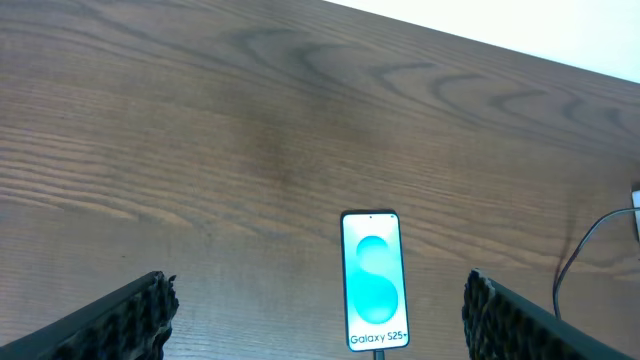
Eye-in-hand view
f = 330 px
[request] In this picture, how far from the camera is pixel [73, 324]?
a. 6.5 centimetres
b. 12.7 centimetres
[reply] a. 6.5 centimetres
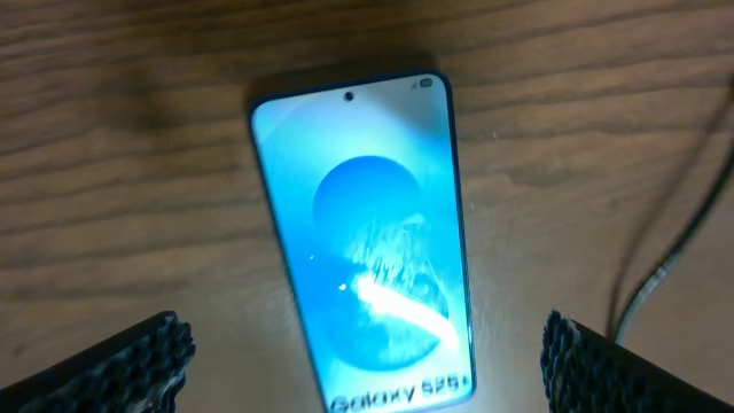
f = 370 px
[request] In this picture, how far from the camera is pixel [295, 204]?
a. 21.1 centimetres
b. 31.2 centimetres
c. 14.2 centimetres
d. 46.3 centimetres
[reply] c. 14.2 centimetres
